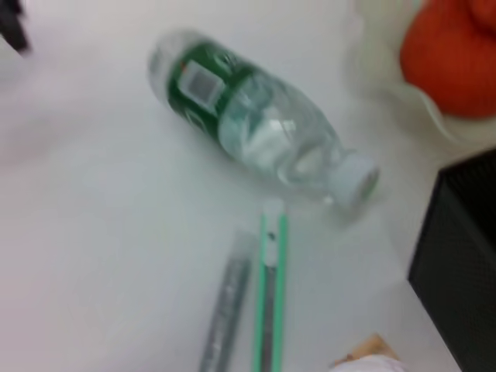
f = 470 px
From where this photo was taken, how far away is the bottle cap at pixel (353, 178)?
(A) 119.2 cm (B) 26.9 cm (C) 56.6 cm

B

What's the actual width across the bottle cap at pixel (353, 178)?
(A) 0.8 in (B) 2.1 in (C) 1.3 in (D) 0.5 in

C

